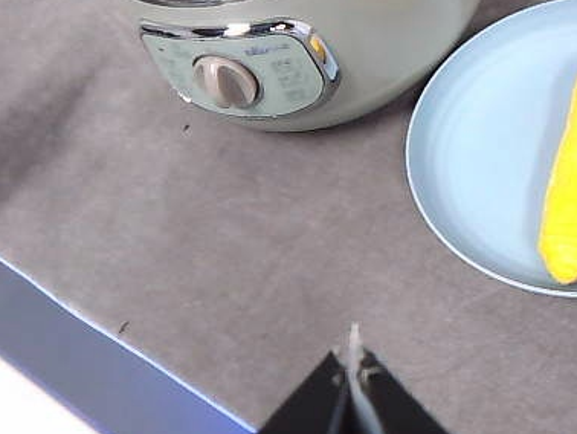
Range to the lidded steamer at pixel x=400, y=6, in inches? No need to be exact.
approximately 15in
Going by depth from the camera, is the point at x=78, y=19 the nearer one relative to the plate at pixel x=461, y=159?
no
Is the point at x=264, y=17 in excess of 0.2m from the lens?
yes
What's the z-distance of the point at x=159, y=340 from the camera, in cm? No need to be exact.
approximately 44cm
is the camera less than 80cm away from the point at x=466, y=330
yes
